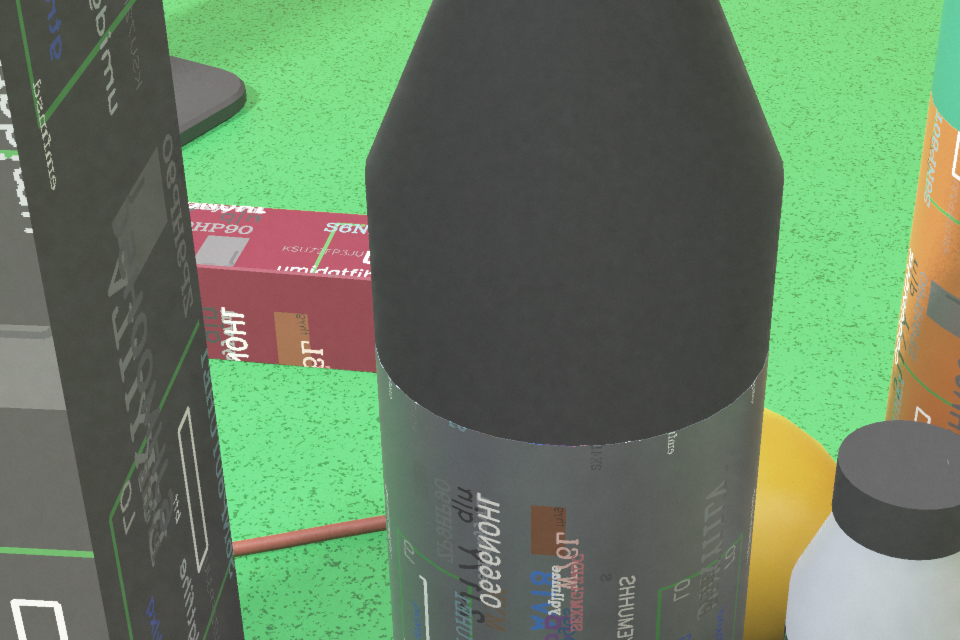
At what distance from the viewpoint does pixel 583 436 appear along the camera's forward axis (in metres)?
0.286

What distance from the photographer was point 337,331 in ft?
1.857

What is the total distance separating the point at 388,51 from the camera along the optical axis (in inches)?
31.95

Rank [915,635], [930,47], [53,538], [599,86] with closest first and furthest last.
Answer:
[53,538] < [599,86] < [915,635] < [930,47]

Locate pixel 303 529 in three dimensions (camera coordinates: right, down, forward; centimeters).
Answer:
(-5.3, 6.3, 49.6)

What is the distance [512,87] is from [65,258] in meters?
0.095

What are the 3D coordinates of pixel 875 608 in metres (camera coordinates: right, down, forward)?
(0.081, 0.059, 0.336)

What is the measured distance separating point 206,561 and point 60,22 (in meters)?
0.105

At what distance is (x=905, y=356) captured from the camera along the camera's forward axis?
1.419ft

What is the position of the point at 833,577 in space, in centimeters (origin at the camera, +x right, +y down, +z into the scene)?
(7.3, 5.4, 34.2)

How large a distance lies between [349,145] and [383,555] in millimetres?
277

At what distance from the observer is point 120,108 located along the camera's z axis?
0.212 m

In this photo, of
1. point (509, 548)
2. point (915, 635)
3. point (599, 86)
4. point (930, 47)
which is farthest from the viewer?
point (930, 47)

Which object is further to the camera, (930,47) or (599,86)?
(930,47)

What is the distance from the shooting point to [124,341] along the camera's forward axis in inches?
8.55

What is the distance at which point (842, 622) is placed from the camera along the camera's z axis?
34.0 centimetres

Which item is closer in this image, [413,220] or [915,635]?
[413,220]

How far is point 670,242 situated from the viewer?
0.269m

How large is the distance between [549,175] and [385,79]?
0.529 m

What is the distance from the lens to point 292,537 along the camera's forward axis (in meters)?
0.493

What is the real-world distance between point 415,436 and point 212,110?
1.512 feet

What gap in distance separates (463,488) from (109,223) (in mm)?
109
